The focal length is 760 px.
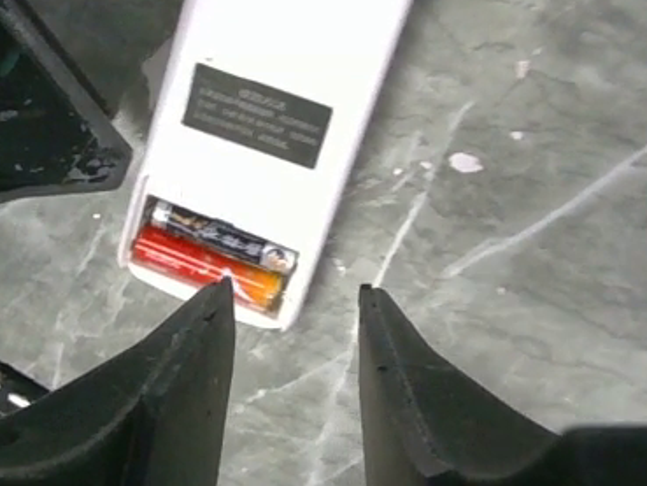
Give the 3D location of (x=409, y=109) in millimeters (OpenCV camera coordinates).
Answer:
(23, -36, 204)

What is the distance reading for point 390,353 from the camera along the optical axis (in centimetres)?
10.4

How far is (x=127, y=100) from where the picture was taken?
21.6 cm

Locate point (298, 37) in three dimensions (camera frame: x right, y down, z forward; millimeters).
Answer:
(-6, -50, 185)

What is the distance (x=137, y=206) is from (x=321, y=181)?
0.173ft

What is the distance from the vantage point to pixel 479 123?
202 mm

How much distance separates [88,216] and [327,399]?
9.1 centimetres

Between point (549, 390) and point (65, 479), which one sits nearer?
point (65, 479)

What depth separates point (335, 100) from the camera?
0.188 metres

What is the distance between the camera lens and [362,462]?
0.793 feet

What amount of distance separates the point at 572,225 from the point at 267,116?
0.087m

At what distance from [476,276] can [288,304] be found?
53mm

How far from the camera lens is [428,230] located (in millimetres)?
213

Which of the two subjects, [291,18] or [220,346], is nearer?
[220,346]

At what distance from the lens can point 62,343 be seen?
246 mm

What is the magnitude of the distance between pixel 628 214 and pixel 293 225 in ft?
0.293

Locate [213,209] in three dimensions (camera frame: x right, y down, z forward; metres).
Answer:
(-0.030, -0.009, 0.203)

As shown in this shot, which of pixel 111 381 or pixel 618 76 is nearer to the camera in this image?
pixel 111 381

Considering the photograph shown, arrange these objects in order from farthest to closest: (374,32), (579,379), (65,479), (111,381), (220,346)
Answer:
(579,379), (374,32), (220,346), (111,381), (65,479)

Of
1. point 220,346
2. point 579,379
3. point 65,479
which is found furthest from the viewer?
point 579,379

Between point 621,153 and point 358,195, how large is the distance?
0.071m

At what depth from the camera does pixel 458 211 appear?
0.690ft

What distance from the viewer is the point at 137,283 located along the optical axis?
23.5 centimetres
